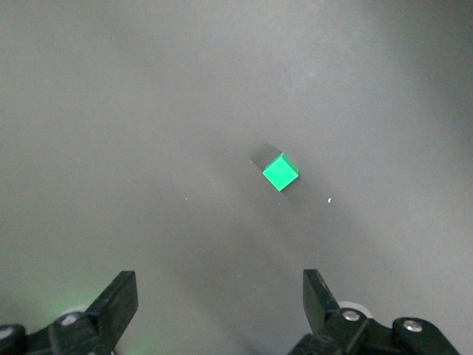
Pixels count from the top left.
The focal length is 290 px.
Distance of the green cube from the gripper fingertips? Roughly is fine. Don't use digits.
Two hundred forty-nine millimetres.

